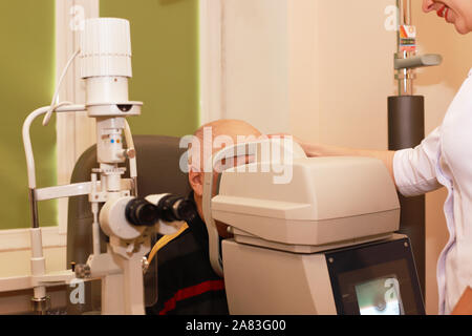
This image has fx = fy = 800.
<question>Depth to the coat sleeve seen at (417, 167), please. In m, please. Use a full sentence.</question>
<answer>The distance between the lens and the coat sleeve seen at (417, 167) is 1.71m.</answer>
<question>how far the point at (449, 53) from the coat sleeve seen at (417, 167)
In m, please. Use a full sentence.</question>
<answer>From the point at (449, 53) to the coat sleeve seen at (417, 167) it is 0.81m.</answer>
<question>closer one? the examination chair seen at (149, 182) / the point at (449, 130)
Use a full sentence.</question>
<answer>Measured from the camera, the closer of the examination chair seen at (149, 182) and the point at (449, 130) is the point at (449, 130).</answer>
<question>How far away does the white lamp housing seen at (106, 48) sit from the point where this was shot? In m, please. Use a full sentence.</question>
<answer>The white lamp housing seen at (106, 48) appears at a camera distance of 1.39m.</answer>
